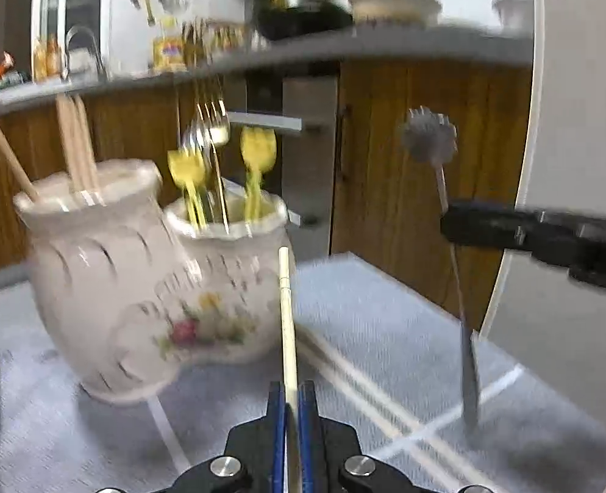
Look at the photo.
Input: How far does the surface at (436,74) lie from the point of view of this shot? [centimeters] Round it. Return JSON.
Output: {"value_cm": 51}
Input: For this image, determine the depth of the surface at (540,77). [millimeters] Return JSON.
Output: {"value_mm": 293}
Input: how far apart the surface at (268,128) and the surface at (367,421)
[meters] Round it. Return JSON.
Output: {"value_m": 0.77}
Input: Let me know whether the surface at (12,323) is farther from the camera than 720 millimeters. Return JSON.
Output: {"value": true}
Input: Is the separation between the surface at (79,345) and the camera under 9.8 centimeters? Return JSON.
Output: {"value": false}
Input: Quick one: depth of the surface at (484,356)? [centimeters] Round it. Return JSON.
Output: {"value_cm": 26}
